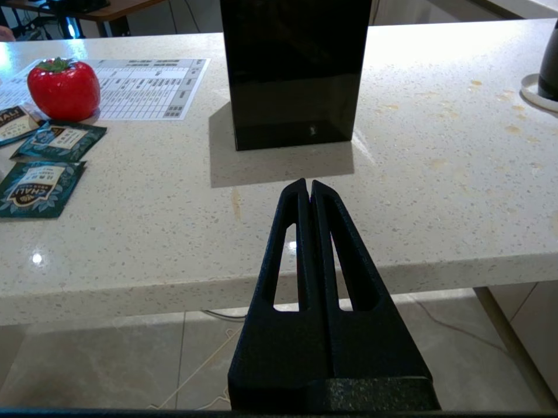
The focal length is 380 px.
> Depth of point (101,188) from the viewer? Tell me briefly.
Roughly 379 millimeters from the viewpoint.
> Depth comparison between point (200,27) and point (124,230): which is farther? Answer in a sentence.
It's point (200,27).
> Which of these is closer to the viewer: point (496,338) or point (215,53)? Answer in a sentence.
Point (215,53) is nearer.
> Which lies at the greater depth: point (92,198) or point (66,369)? Answer in a sentence.
It's point (66,369).
